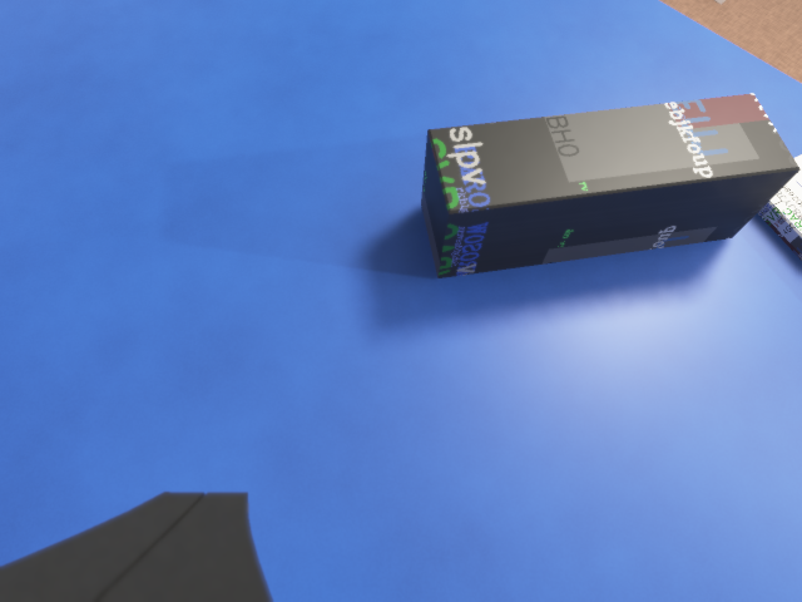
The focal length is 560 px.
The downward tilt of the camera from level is 63°.
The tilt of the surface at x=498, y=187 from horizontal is 0°.
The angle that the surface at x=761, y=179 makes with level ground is 88°.
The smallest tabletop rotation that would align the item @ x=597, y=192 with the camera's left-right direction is 10°.
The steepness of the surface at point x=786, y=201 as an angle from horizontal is 0°.
